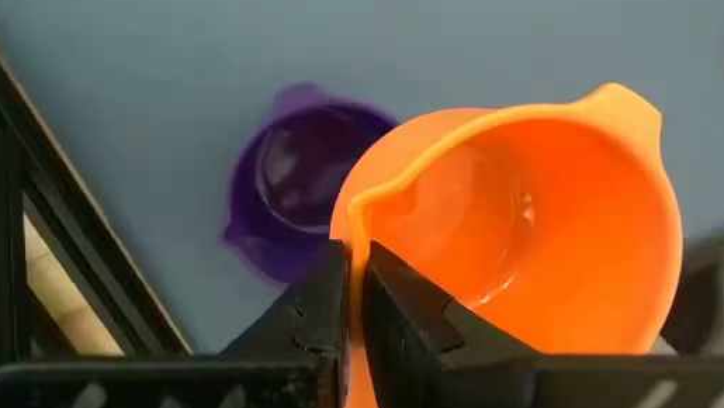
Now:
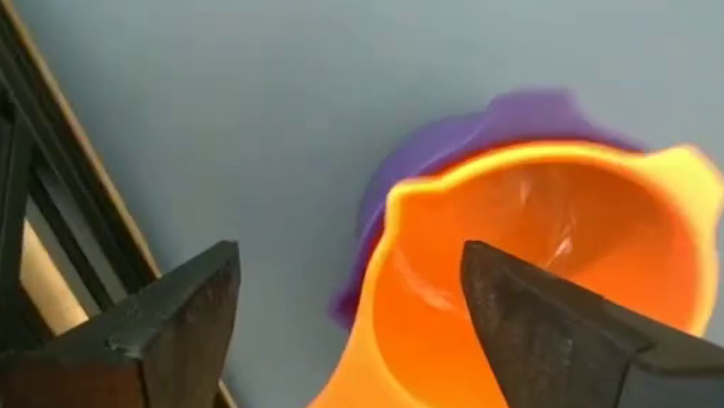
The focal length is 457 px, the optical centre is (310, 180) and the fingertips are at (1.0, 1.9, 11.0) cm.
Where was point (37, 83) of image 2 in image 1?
[18, 102]
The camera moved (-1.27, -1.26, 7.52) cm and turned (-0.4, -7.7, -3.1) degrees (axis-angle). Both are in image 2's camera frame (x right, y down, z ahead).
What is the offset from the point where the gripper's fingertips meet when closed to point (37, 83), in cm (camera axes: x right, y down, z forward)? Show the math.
In image 1: (18, 102)
Lens distortion: small
With the camera's turn undone = (18, 102) rotated by (0.4, 7.7, 3.1) degrees = (102, 91)
Shift in x = 102 - 37 = 65 px
Pixels from centre = 102 - 310 = -208 px
Depth = (focal length * move right - pixels from centre * move ahead) / shift = (457 * (-1.27) - (-208) * 7.52) / 65 = (-580.39 - (-1564.16)) / 65 = 983.77 / 65 = 15.1 cm
Right of the camera = (x - centre x) * depth / focal length = (37 - 310) * 15.1 / 457 = -9.0 cm
Down from the camera = (y - centre y) * depth / focal length = (83 - 180) * 15.1 / 457 = -3.2 cm
Offset = (right, down, depth) - fingertips = (-9.0, -3.2, 15.1) - (1.0, 1.9, 11.0) = (-10.0, -5.1, 4.1) cm
Would closing now pinch that exact spot? no
